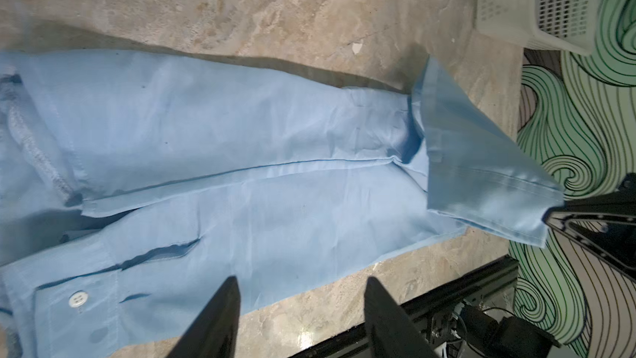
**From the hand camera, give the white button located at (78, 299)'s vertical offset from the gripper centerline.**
104 millimetres down.

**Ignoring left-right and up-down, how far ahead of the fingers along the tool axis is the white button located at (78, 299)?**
66 millimetres.

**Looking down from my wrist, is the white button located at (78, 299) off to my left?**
Yes.

